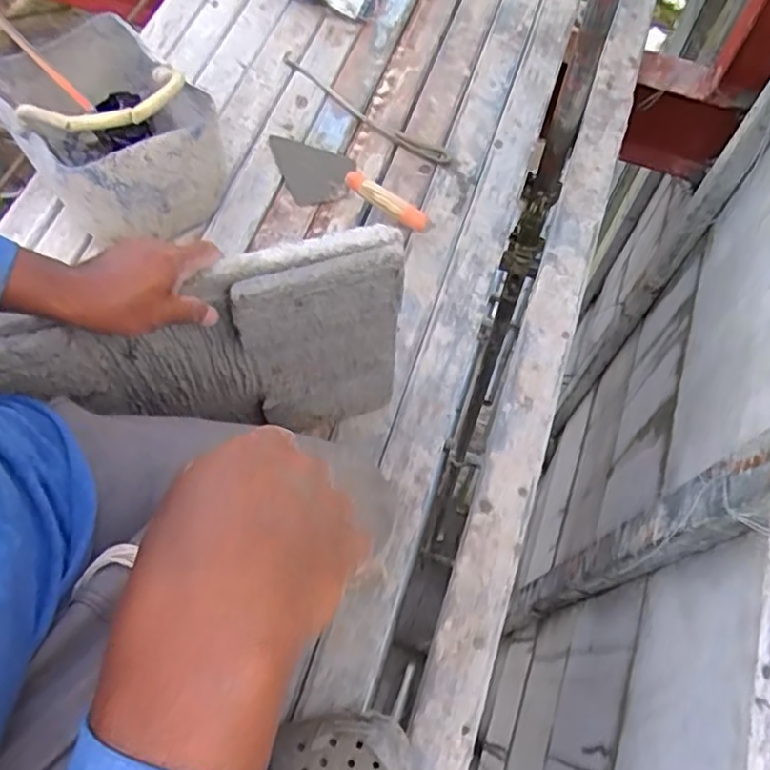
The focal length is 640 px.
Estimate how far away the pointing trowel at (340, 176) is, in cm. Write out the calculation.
Opposite edges: (269, 138), (429, 226)
Physical span: about 30.2 cm
Span in the image = sqrt((429 - 269)^2 + (226 - 138)^2) = 183 px
Distance = focal length * physical span / span in the image = 640 * 30.2 / 183 = 105.6 cm
